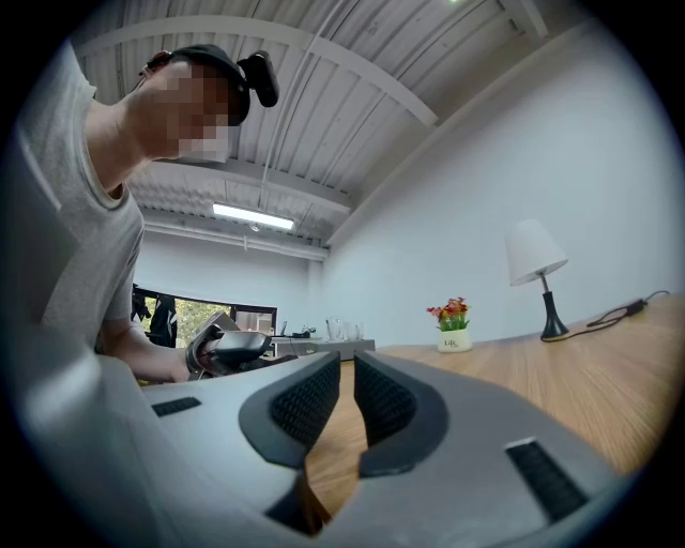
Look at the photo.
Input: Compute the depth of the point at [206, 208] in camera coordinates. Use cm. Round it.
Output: 251 centimetres from the camera.
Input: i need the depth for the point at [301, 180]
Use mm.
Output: The camera is 2193 millimetres from the point at [301, 180].
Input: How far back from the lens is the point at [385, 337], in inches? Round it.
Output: Close to 66 inches.
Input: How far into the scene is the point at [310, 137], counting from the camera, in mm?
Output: It's 1621 millimetres away.
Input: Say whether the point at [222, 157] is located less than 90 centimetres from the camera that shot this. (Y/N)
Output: N
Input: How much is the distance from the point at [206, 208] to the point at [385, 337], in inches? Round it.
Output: Looks like 152 inches.
